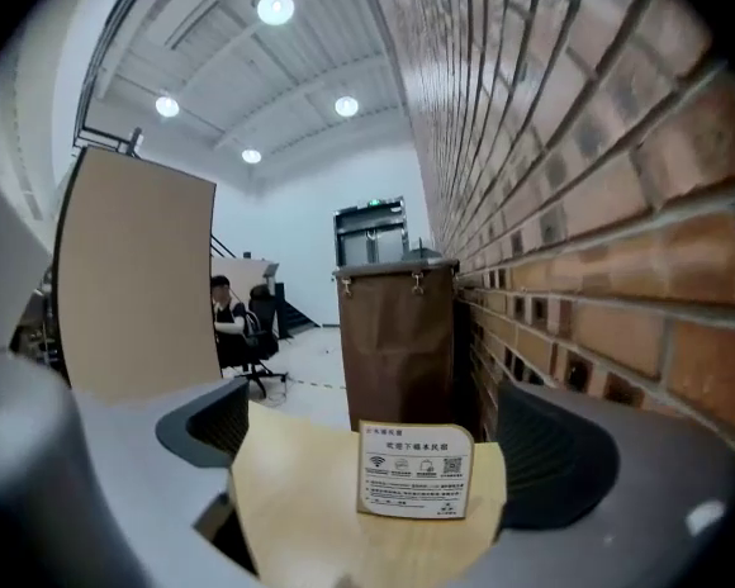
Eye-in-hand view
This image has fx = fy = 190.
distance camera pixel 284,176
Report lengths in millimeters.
4891 millimeters
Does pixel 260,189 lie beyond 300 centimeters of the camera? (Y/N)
Y
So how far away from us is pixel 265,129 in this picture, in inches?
150.4 inches
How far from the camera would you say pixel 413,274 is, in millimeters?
517 millimeters
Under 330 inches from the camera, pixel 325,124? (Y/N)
Y
